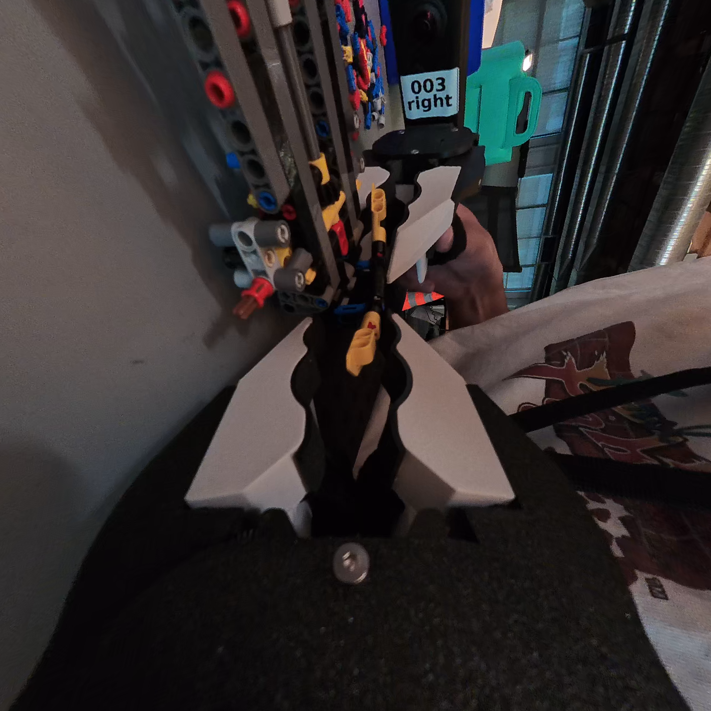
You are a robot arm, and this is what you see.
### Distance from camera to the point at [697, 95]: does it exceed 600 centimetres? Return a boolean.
false

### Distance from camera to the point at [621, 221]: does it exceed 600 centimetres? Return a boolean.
false

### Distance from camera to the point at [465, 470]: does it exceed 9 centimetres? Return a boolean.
false

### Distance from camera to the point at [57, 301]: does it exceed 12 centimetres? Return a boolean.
false

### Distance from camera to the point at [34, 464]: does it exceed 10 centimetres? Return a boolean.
false

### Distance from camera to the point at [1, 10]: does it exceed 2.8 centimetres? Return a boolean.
true

